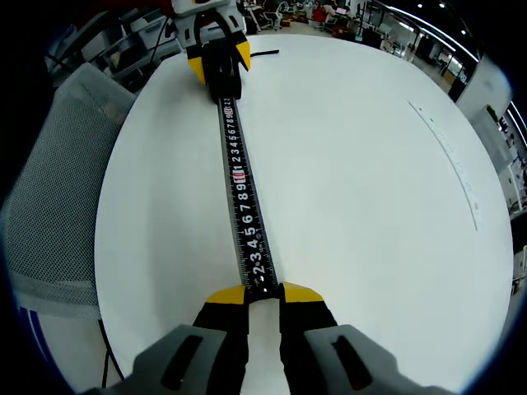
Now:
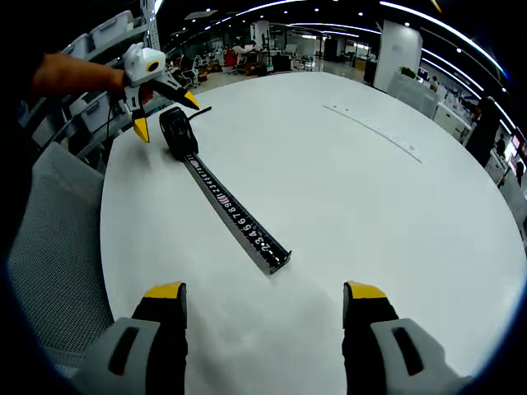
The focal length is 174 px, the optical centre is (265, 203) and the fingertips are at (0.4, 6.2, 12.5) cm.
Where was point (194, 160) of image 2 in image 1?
[230, 107]
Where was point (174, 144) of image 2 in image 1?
[214, 81]
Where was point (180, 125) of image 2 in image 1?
[223, 62]
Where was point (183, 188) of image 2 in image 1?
[207, 134]
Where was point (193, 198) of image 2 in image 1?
[212, 151]
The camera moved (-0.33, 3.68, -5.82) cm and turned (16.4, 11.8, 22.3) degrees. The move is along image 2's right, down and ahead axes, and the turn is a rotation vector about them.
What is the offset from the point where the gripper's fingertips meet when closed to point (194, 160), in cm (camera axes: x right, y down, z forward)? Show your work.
In image 1: (230, 107)
Lens distortion: too large to triangulate
Depth ≈ 25.9 cm
Right of the camera ≈ -11.5 cm
Down from the camera ≈ -7.1 cm
Offset = (right, down, depth) - fingertips = (-11.5, -7.1, 25.9) - (0.4, 6.2, 12.5) = (-11.9, -13.3, 13.4) cm
Between the fingers? no
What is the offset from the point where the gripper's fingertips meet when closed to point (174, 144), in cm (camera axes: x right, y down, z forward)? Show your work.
In image 1: (214, 81)
Lens distortion: too large to triangulate
Depth ≈ 25.0 cm
Right of the camera ≈ -15.3 cm
Down from the camera ≈ -10.0 cm
Offset = (right, down, depth) - fingertips = (-15.3, -10.0, 25.0) - (0.4, 6.2, 12.5) = (-15.7, -16.2, 12.5) cm
Between the fingers? no
